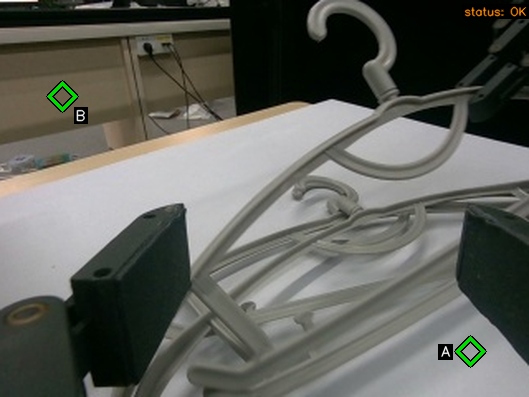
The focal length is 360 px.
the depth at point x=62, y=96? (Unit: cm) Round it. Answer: 157 cm
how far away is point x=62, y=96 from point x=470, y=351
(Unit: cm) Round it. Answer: 175 cm
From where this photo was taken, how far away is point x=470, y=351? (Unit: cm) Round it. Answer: 22 cm
